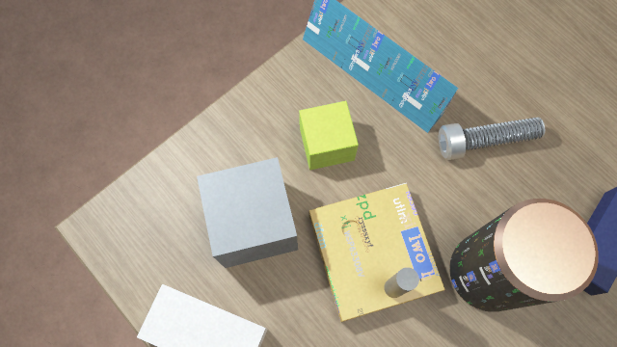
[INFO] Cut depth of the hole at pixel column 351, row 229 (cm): 0.3
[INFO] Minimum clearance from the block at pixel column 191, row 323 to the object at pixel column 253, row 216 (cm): 3.2
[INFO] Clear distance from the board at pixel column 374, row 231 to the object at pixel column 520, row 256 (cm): 1.1
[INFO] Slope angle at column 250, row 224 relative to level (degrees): 0
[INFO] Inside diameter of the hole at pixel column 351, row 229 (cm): 1.6
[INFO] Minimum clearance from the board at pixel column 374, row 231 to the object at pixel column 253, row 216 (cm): 1.6
